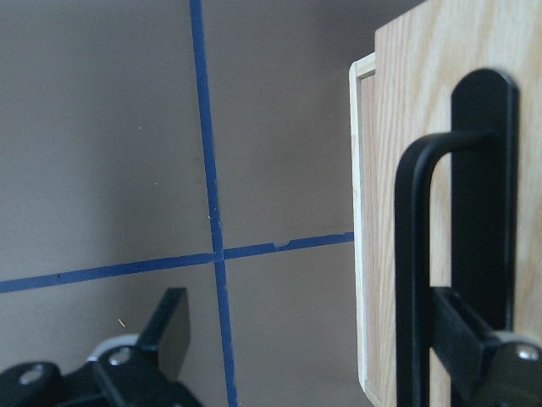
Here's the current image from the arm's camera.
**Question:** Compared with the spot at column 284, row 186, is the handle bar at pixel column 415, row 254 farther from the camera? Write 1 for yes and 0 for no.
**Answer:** 0

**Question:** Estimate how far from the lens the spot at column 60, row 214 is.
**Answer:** 0.326 m

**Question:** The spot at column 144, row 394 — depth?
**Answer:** 0.081 m

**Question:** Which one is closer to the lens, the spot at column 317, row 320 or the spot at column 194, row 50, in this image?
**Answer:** the spot at column 194, row 50

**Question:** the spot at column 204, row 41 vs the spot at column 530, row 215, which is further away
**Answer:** the spot at column 204, row 41

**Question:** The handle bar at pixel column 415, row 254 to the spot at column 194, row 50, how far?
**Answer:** 0.271 m

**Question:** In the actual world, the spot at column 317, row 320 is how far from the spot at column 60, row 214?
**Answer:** 0.252 m

